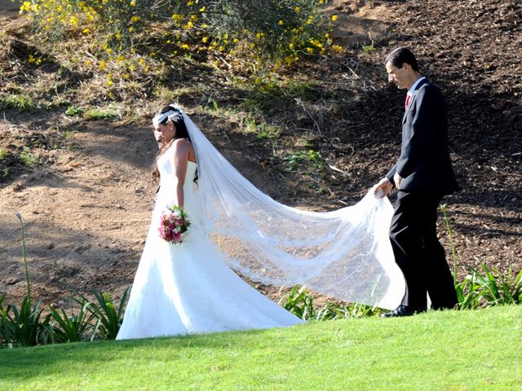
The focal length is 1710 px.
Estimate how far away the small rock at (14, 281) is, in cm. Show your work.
Endpoints: (5, 283), (22, 280)
True span ≈ 17.3 cm
Span in pixels = √((22 - 5)² + (283 - 280)²) = 17 px
Depth = focal length · true span / span in pixels = 1710 · 17.3 / 17 = 1740.2 cm
